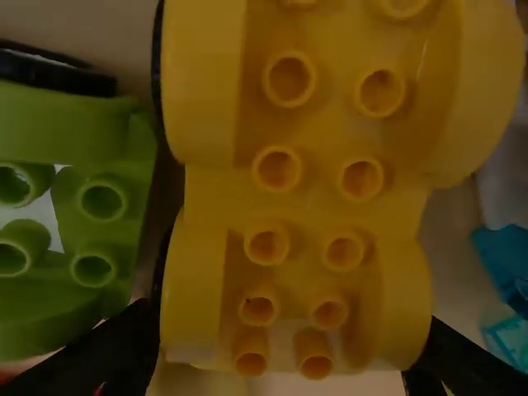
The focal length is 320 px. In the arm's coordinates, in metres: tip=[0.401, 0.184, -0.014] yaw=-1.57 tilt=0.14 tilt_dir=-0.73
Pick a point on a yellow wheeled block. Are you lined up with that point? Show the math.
Yellow wheeled block: at (305, 214)
Spot straight below the gripper: (272, 317)
Gap right in the picture ≈ 0.005 m
Gap up in the picture ≈ 0.040 m
Picture right, in the arm's axes = (cos(yaw), sin(yaw)) = (cos(-1.57), sin(-1.57)) = (0.001, -1.000)
Picture up, in the arm's axes = (-sin(yaw), cos(yaw)) = (1.000, 0.001)
Move = gap right · picture right + gap up · picture up = 0.005 · (0.001, -1.000) + 0.040 · (1.000, 0.001) = (0.040, -0.005) m
Goal = tip + move = (0.401, 0.184) + (0.040, -0.005) = (0.441, 0.179) m
Distance to move = √(0.040² + (-0.005)²) = 0.040 m
Lined up (within 0.02 m)? 0.040 ≥ 0.02, so no
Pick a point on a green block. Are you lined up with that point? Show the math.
Green block: at (91, 133)
Spot straight below the gripper: (272, 317)
Gap right in the picture ≈ -0.034 m
Gap up in the picture ≈ 0.057 m
Picture right, in the arm's axes = (cos(yaw), sin(yaw)) = (cos(-1.57), sin(-1.57)) = (0.001, -1.000)
Picture up, in the arm's axes = (-sin(yaw), cos(yaw)) = (1.000, 0.001)
Move = gap right · picture right + gap up · picture up = -0.034 · (0.001, -1.000) + 0.057 · (1.000, 0.001) = (0.057, 0.034) m
Goal = tip + move = (0.401, 0.184) + (0.057, 0.034) = (0.458, 0.218) m
Distance to move = √(0.057² + 0.034²) = 0.066 m
Lined up (within 0.02 m)? 0.066 ≥ 0.02, so no
